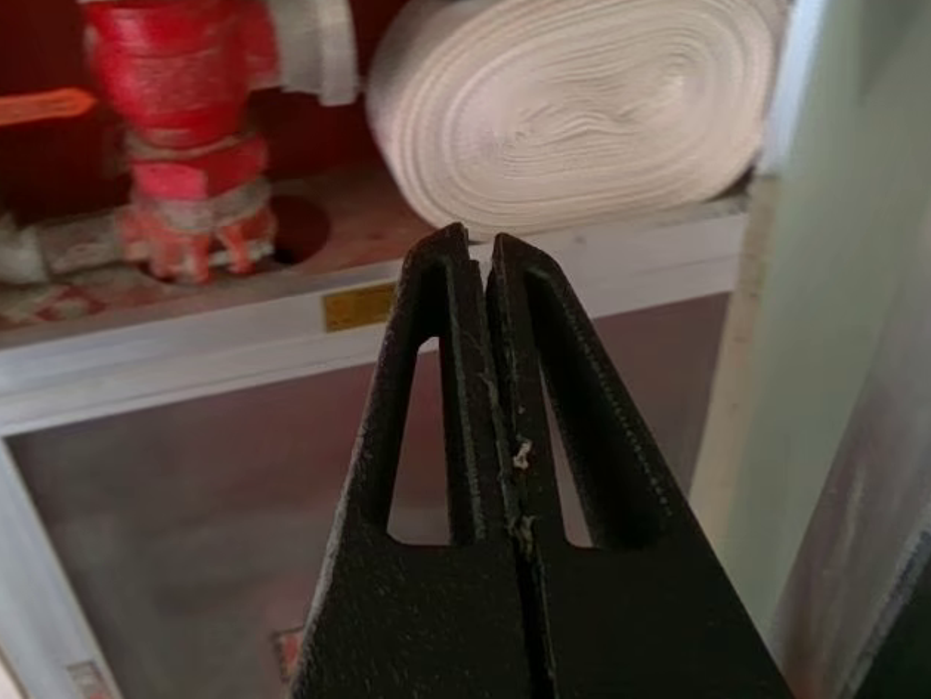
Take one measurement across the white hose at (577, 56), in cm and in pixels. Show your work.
Actual size ~ 26.2 cm
Opposite edges: (383, 40), (774, 74)
Size in the image = sqrt((774 - 383)**2 + (74 - 40)**2) = 392 px
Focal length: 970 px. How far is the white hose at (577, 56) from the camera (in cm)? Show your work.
Depth = focal length * actual size / size in the image = 970 * 26.2 / 392 = 64.8 cm
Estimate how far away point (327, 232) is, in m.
0.713
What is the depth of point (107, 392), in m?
0.657
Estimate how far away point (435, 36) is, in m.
0.609
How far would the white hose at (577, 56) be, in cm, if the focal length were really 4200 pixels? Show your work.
Depth = focal length * actual size / size in the image = 4200 * 26.2 / 392 = 280.7 cm
